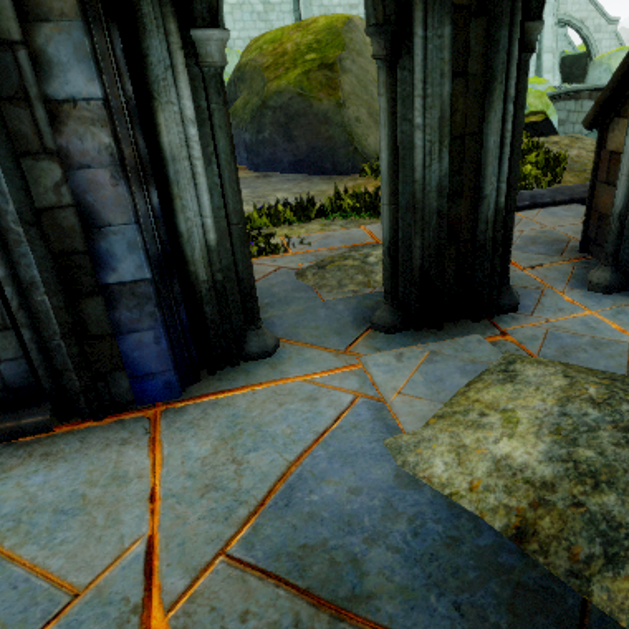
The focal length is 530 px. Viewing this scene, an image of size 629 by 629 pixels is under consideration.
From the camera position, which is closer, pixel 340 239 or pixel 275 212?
pixel 340 239

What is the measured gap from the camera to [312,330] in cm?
454

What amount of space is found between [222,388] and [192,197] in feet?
4.30

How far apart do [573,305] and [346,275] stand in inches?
87.5

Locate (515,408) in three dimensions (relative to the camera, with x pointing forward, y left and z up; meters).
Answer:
(3.06, -1.22, -0.57)

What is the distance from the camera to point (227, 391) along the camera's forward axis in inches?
150

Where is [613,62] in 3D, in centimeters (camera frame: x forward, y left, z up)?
(2683, -1572, 1320)

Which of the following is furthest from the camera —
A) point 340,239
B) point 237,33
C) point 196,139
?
point 237,33

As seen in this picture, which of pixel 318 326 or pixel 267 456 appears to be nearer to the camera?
pixel 267 456

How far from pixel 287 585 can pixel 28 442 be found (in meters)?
2.05

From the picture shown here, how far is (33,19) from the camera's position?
2796 millimetres

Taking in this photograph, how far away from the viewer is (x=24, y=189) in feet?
9.87

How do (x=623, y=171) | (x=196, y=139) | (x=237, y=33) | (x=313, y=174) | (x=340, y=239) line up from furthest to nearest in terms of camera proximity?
(x=237, y=33), (x=313, y=174), (x=340, y=239), (x=623, y=171), (x=196, y=139)

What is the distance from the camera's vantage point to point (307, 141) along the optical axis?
41.5 ft

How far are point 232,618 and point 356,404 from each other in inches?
62.3

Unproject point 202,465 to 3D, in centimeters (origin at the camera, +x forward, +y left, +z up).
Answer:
(313, 63, -89)

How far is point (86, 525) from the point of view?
2.81 metres

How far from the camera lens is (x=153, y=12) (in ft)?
10.2

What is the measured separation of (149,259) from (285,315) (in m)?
1.65

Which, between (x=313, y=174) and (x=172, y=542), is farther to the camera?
(x=313, y=174)

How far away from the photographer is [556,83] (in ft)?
105

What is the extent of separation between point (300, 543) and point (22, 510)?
5.03 ft

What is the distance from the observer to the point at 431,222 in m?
3.97
